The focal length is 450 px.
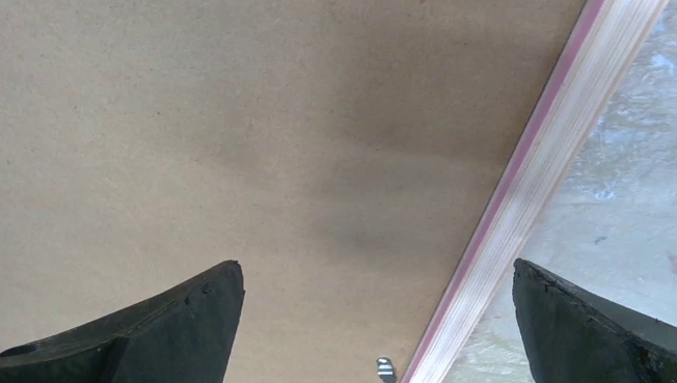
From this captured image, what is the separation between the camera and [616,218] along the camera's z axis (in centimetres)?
16.9

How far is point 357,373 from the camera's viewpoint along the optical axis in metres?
0.260

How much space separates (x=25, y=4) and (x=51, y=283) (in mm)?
157

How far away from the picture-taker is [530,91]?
14.6 centimetres

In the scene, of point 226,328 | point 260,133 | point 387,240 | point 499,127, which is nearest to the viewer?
point 226,328

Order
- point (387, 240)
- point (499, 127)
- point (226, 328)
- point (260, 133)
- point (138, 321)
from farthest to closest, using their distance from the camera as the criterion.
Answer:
point (387, 240) > point (260, 133) > point (499, 127) > point (226, 328) > point (138, 321)

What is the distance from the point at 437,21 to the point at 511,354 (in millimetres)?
178

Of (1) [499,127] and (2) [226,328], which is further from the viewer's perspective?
(1) [499,127]

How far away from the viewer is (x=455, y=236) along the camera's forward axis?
0.189m

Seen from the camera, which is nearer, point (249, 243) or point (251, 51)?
point (251, 51)

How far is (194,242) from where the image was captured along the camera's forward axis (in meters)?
0.219

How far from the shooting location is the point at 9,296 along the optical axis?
273 millimetres

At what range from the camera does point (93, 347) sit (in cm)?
7.9

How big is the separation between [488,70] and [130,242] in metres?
0.182

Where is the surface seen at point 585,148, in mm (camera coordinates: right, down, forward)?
(89, -15, 154)

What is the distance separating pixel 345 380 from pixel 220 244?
0.116 m

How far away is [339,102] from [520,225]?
0.089 metres

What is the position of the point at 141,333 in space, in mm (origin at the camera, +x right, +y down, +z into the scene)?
(-37, 27, 89)

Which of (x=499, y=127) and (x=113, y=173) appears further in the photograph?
(x=113, y=173)

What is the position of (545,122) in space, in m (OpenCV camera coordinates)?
(0.072, -0.024, 0.151)

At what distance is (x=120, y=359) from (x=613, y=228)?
175 millimetres

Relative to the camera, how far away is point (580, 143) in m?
0.153

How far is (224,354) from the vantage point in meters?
0.133
